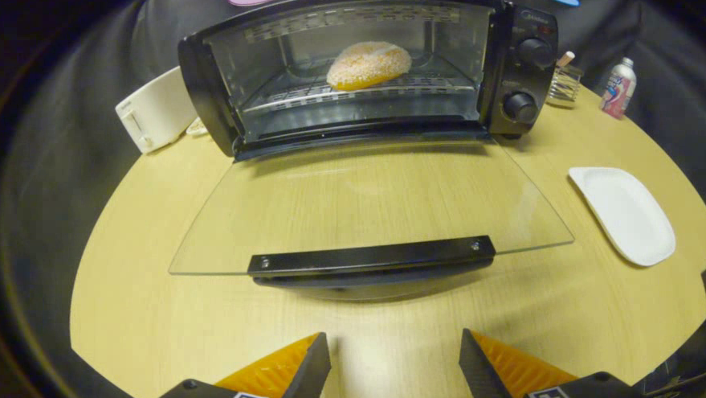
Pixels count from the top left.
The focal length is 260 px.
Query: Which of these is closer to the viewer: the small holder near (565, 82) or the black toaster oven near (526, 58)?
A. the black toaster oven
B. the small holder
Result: A
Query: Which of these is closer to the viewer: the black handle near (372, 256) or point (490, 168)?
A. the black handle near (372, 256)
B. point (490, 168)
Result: A
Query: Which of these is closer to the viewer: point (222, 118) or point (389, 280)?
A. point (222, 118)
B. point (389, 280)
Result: B
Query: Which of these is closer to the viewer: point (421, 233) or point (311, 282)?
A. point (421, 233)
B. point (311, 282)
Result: B
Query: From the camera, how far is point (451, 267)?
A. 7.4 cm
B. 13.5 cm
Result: B
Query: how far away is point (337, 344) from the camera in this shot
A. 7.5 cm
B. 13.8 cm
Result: B
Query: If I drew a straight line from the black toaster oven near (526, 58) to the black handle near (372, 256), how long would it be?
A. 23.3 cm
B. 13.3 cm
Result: A
